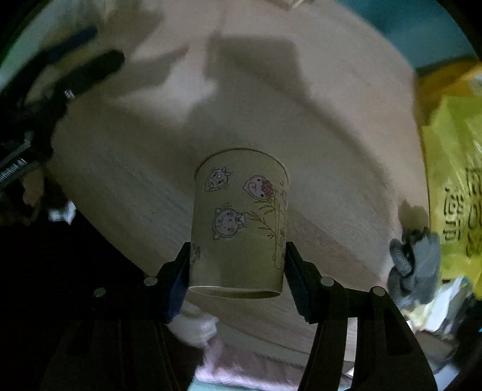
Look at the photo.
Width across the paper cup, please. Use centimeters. 5.2 centimeters
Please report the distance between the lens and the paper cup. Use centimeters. 8.7 centimeters
